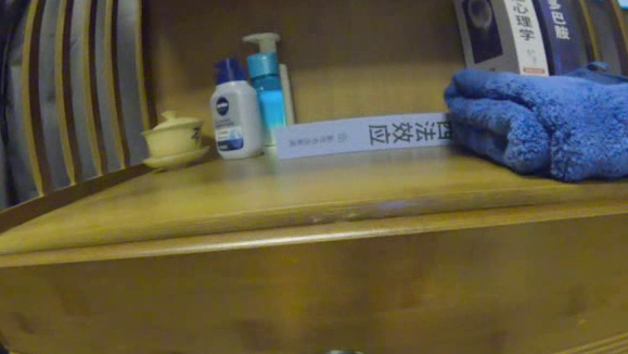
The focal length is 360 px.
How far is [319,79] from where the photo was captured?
468 mm

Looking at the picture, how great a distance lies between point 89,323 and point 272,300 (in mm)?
103

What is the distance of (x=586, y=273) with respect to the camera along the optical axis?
0.384 feet

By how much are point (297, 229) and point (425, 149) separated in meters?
0.182

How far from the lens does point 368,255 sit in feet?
0.426

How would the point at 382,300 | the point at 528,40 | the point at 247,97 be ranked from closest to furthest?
the point at 382,300 < the point at 528,40 < the point at 247,97

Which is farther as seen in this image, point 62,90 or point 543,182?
point 62,90

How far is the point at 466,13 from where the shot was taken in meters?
0.388

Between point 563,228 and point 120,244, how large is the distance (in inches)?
7.67

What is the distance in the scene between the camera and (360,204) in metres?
0.141

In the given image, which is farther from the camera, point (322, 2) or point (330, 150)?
point (322, 2)

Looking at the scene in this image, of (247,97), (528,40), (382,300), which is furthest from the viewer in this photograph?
(247,97)

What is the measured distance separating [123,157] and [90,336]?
0.319 meters

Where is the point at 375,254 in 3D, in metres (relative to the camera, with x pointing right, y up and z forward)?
(0.023, -0.033, 0.130)

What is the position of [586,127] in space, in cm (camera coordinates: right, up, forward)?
(11.6, 3.3, 12.1)

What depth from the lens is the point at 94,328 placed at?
0.141m

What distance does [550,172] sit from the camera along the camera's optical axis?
0.463 feet

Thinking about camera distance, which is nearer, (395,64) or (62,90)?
(62,90)

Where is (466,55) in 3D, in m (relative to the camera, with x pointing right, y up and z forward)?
(0.200, 0.201, 0.432)

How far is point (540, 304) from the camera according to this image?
0.126 meters

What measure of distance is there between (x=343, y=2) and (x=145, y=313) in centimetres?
48.4

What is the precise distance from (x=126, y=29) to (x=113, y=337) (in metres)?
0.494

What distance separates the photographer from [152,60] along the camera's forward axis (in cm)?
48.1
